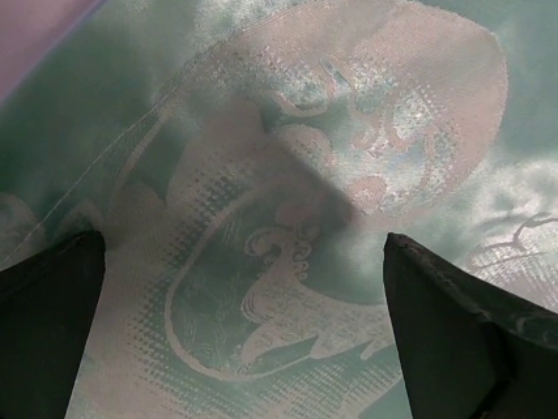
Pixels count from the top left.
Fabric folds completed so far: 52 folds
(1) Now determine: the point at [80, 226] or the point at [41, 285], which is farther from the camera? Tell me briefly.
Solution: The point at [80, 226], by depth.
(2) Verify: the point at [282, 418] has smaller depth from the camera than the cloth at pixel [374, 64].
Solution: Nope
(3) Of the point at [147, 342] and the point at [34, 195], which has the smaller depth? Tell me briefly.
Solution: The closer one is the point at [34, 195].
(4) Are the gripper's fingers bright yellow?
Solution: No, the gripper's fingers are black.
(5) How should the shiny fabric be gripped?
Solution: Pinch a fold gently, without snagging it.
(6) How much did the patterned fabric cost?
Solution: Can't tell from the photo.
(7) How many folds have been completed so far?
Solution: 52 folds
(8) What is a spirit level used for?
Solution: It is used to check whether a surface is level or upright.
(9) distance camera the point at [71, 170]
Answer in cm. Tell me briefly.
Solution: Depth: 13.1 centimetres.
